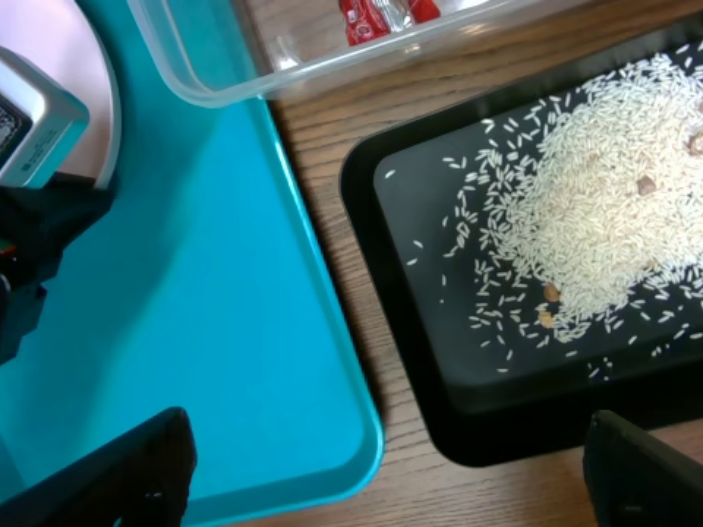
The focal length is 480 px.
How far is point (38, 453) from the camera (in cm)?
34.9
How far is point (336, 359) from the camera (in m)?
0.299
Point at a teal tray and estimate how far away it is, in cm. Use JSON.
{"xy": [194, 322], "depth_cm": 30.7}
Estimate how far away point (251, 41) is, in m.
0.259
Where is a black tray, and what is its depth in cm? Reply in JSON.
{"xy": [510, 416], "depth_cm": 28.8}
